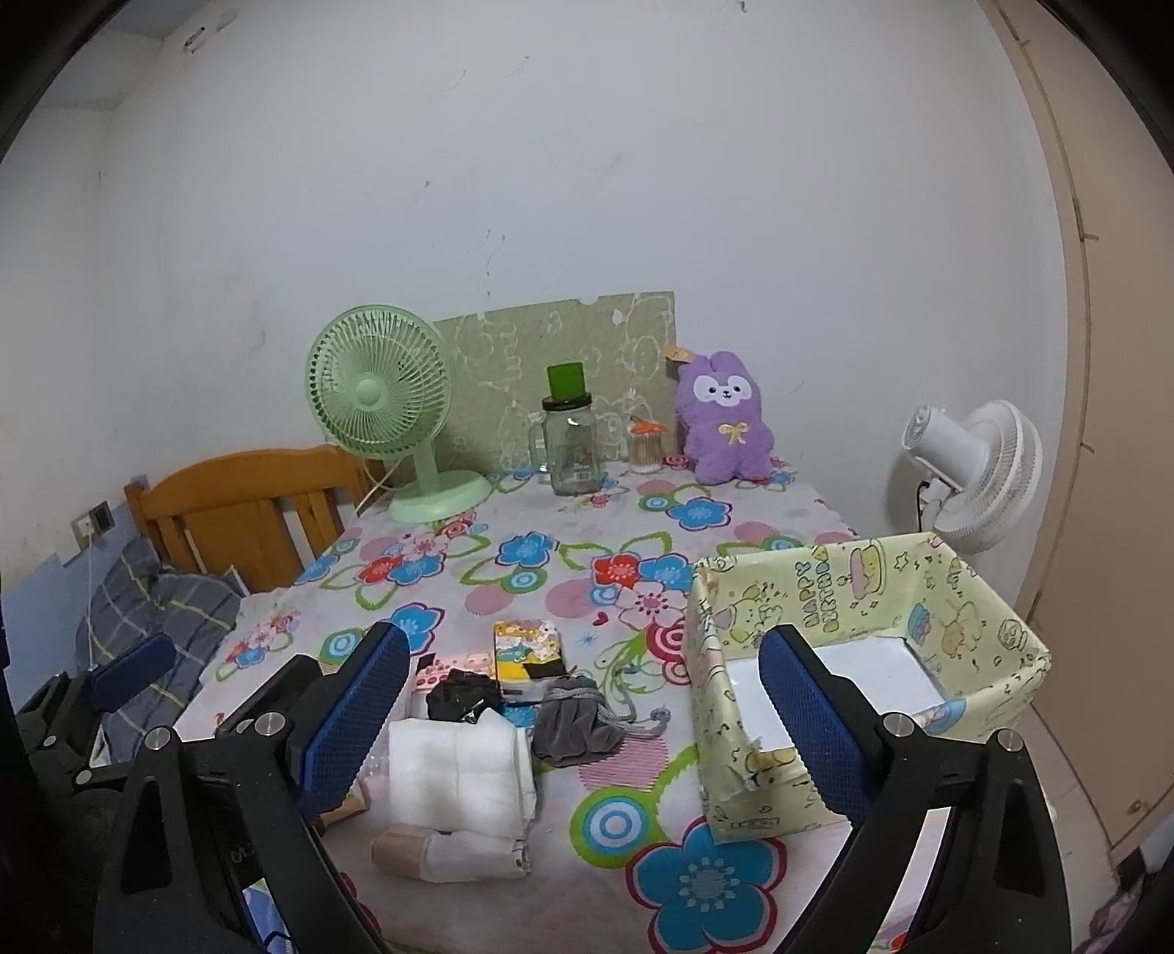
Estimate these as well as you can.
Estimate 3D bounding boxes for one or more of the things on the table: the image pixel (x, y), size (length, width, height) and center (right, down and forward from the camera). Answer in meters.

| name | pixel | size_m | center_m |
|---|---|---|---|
| white folded cloth | [478, 778] | [0.088, 0.057, 0.055] | [-0.073, 0.176, 0.211] |

